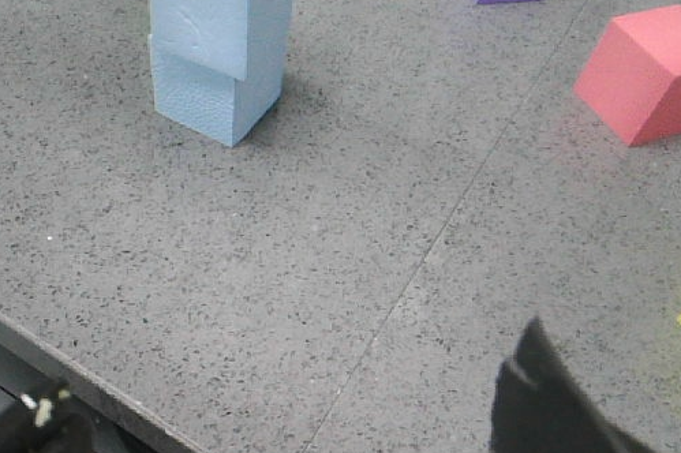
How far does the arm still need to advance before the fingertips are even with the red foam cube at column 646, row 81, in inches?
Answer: 13.3 in
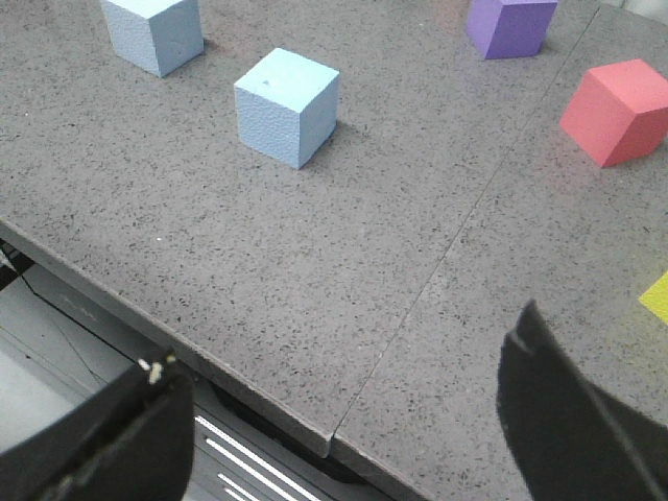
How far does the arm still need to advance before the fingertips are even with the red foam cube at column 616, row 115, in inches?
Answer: 13.2 in
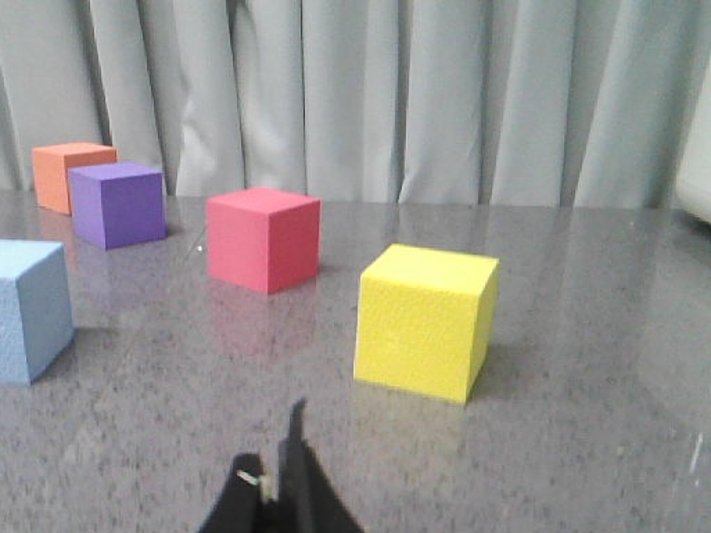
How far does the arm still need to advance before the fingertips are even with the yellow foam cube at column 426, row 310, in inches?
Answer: 8.7 in
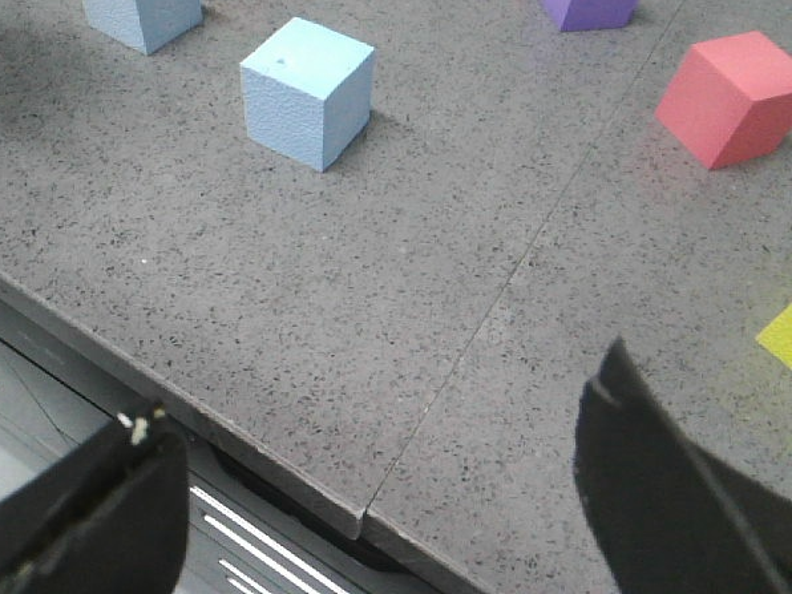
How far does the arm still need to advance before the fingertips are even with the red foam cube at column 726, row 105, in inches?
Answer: 13.2 in
